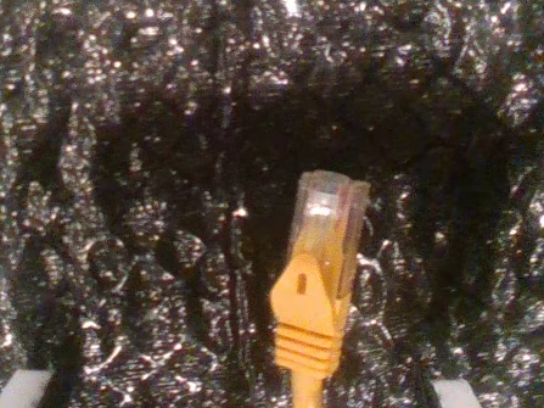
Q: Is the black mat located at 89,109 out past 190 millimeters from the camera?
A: no
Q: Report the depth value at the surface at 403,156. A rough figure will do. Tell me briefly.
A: Around 136 millimeters.
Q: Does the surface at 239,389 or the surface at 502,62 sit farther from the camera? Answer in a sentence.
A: The surface at 239,389, it's more distant.
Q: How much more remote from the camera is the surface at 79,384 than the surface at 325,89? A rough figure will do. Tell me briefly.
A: Approximately 20 millimeters.
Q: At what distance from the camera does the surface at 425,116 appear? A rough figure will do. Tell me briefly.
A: Around 133 millimeters.
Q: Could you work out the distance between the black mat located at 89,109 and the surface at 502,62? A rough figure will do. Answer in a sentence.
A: That's roughly 72 millimeters.
